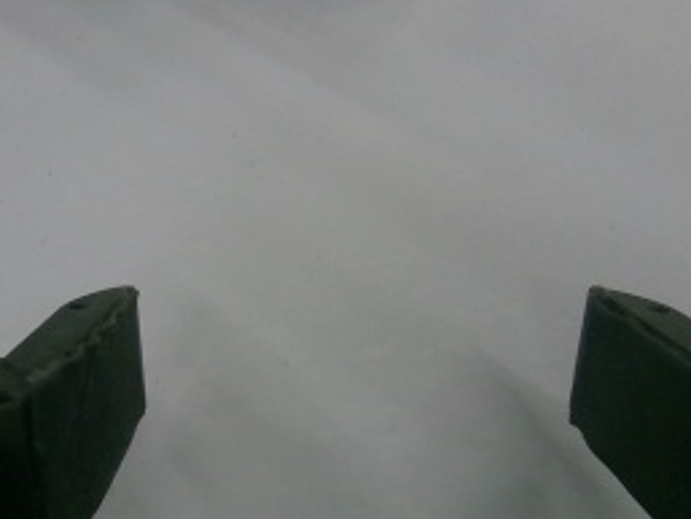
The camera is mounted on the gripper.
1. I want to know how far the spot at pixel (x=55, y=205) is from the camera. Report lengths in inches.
5.3
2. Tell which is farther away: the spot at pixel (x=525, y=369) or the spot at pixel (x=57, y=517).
spot at pixel (x=525, y=369)
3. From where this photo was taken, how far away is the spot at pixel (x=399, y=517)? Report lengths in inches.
4.2
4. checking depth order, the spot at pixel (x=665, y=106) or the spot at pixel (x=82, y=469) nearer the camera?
spot at pixel (x=82, y=469)
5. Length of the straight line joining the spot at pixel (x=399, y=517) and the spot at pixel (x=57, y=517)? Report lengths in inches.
2.5
